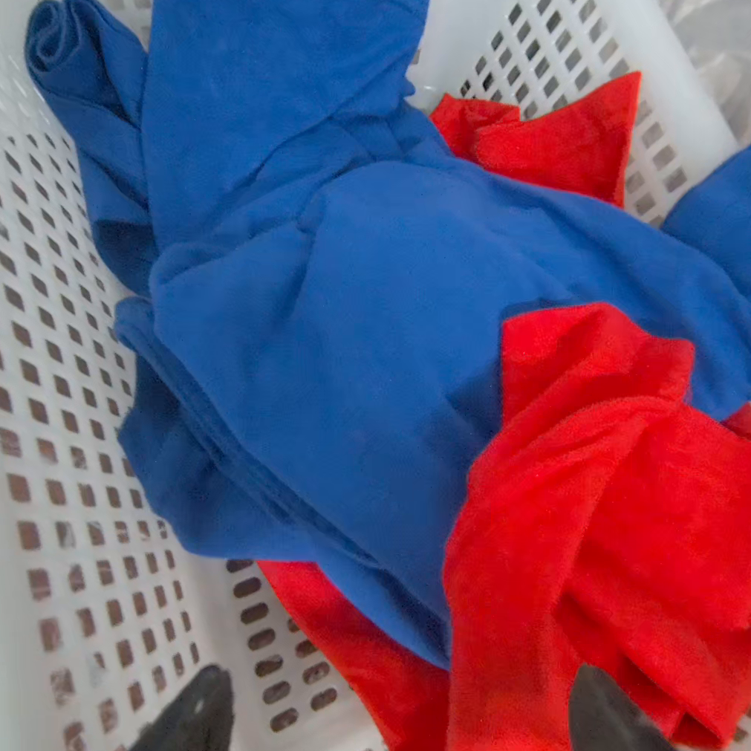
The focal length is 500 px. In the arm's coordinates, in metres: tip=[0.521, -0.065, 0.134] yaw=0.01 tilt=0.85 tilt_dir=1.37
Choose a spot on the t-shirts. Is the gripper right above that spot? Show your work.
T-shirts: at (358, 301)
Going straight down, the gripper lands at: (339, 654)
Gap right in the picture ≈ -0.002 m
Gap up in the picture ≈ 0.101 m
Picture right, in the arm's axes = (cos(yaw), sin(yaw)) = (cos(0.01), sin(0.01)) = (1.000, 0.010)
Picture up, in the arm's axes = (-sin(yaw), cos(yaw)) = (-0.010, 1.000)
Move = gap right × picture right + gap up × picture up = -0.002 × (1.000, 0.010) + 0.101 × (-0.010, 1.000) = (-0.003, 0.101) m
Goal = tip + move = (0.521, -0.065) + (-0.003, 0.101) = (0.518, 0.036) m
Distance to move = √((-0.003)² + 0.101²) = 0.101 m
Lined up (within 0.02 m)? 0.101 ≥ 0.02, so no
